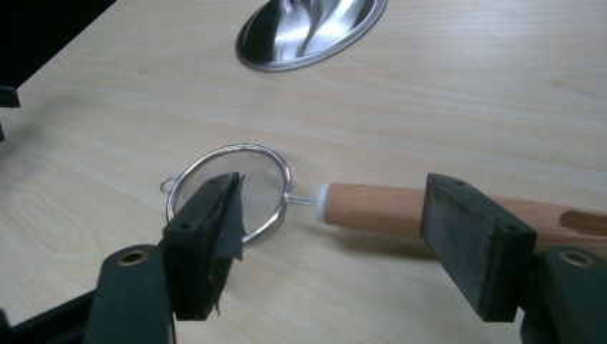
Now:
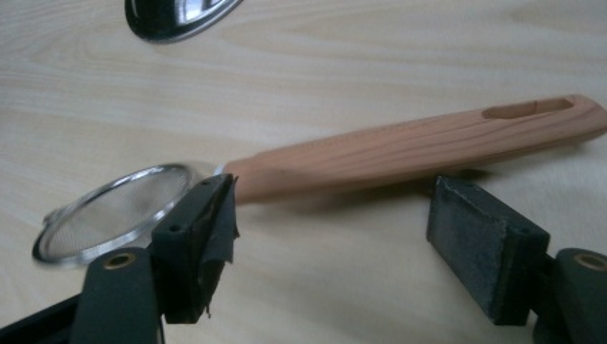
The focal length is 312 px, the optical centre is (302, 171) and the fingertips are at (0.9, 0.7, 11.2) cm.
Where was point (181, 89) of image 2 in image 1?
[279, 103]
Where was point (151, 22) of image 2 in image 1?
[260, 56]
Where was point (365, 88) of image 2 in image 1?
[439, 116]
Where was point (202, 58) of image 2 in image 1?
[301, 84]
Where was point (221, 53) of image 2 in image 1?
[318, 83]
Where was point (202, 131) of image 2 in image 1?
[297, 133]
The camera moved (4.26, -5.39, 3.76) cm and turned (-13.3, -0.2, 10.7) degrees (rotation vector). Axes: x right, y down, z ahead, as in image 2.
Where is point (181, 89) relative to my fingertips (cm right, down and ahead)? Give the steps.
Match in image 1: (279, 103)
Lens distortion: small
With the camera's turn undone = (279, 103) rotated by (13.3, 0.2, -10.7) degrees = (258, 28)
Disparity in x = 258 - 181 = 77 px
Pixels from centre = 258 - 302 = -44 px
Depth = (focal length × move right - pixels from centre × move ahead) / disparity = (312 × 4.26 - (-44) × 3.76) / 77 = (1329.12 - (-165.44)) / 77 = 1494.56 / 77 = 19.4 cm
Right of the camera = (x - centre x) × depth / focal length = (181 - 302) × 19.4 / 312 = -7.5 cm
Down from the camera = (y - centre y) × depth / focal length = (89 - 171) × 19.4 / 312 = -5.1 cm
Offset = (right, down, depth) - fingertips = (-7.5, -5.1, 19.4) - (0.9, 0.7, 11.2) = (-8.4, -5.8, 8.2) cm
If I closed now, would that point be between the fingertips? no
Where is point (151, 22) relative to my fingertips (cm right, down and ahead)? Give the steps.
Match in image 1: (260, 56)
Lens distortion: small
With the camera's turn undone = (260, 56) rotated by (13.3, 0.2, -10.7) degrees = (226, -24)
Disparity in x = 226 - 151 = 75 px
Pixels from centre = 226 - 302 = -76 px
Depth = (focal length × move right - pixels from centre × move ahead) / disparity = (312 × 4.26 - (-76) × 3.76) / 75 = (1329.12 - (-285.76)) / 75 = 1614.88 / 75 = 21.5 cm
Right of the camera ≈ -10.6 cm
Down from the camera ≈ -10.4 cm
Offset = (right, down, depth) - fingertips = (-10.6, -10.4, 21.5) - (0.9, 0.7, 11.2) = (-11.5, -11.1, 10.3) cm
If I closed now, would that point be between the fingertips? no
